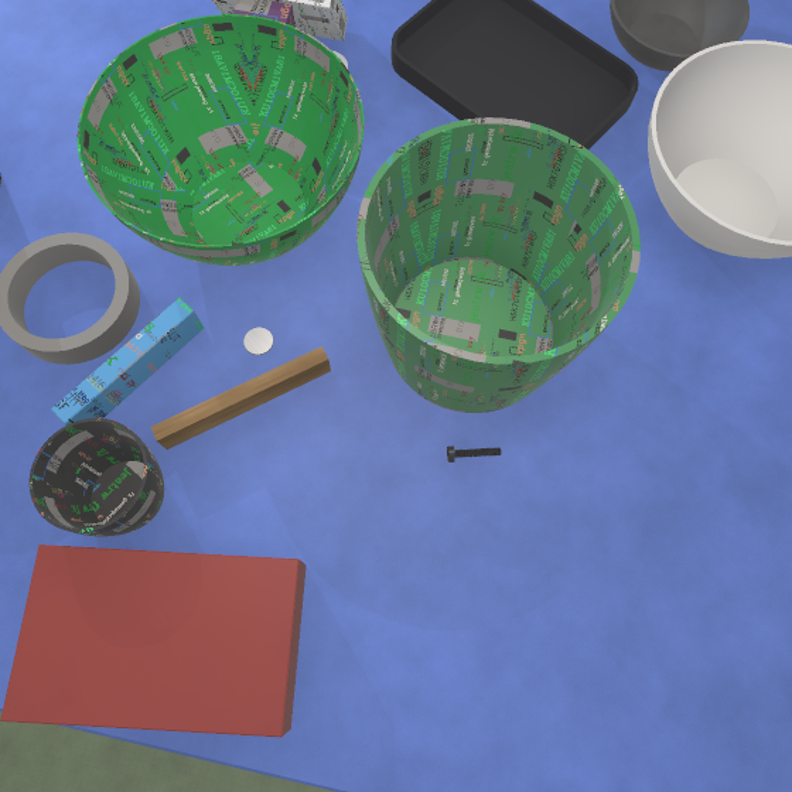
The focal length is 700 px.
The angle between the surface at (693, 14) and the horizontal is 42°.
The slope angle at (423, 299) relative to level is 0°.
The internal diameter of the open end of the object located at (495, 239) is 15.1 cm.
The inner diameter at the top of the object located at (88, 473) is 6.5 cm.
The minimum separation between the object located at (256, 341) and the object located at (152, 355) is 3.1 cm.
